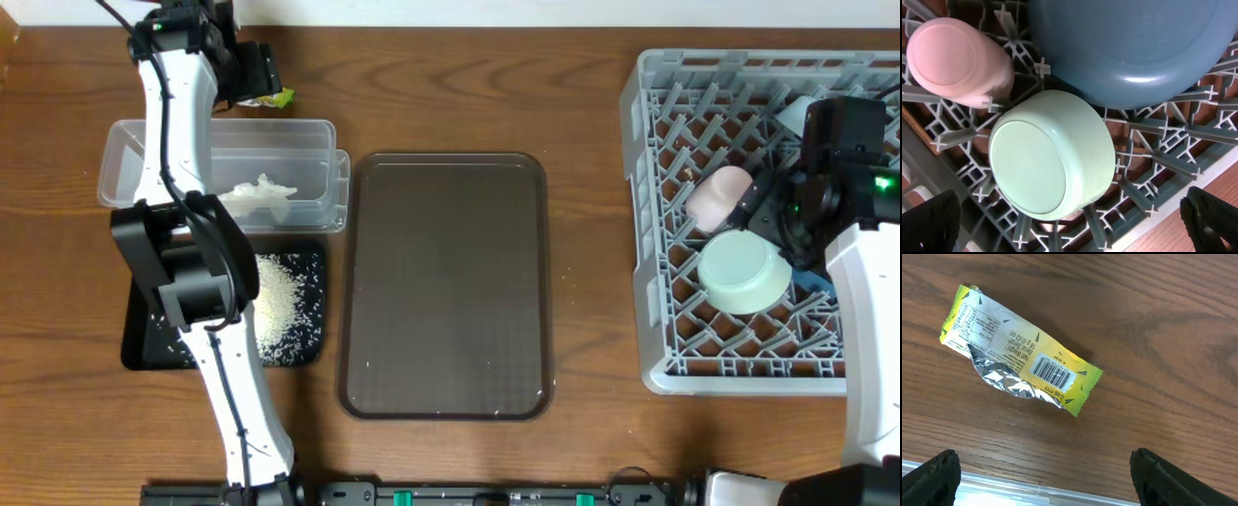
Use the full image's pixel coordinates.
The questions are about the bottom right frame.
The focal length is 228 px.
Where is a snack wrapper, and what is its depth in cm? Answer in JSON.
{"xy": [1017, 359], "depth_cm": 16.8}
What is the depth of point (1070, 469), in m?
0.197
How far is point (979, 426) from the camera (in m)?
0.192
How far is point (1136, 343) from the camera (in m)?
0.203
